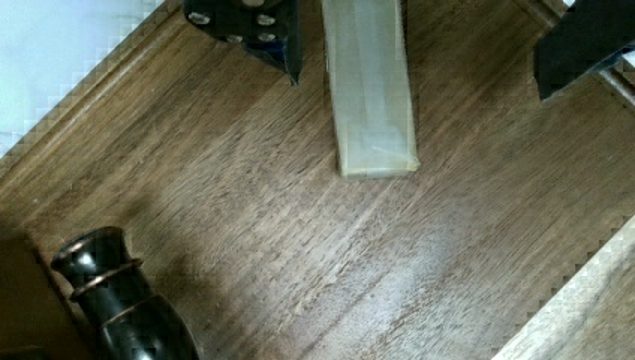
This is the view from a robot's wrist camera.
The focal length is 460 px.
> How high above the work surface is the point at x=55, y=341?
about 1.0 inches
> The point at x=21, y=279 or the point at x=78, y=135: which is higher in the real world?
the point at x=21, y=279
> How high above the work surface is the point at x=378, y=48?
about 1.3 inches
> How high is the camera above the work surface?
about 8.5 inches
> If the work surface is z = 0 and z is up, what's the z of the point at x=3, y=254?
about 0.9 inches
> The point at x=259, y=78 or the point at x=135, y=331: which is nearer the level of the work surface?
the point at x=259, y=78
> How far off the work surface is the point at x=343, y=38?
about 1.3 inches
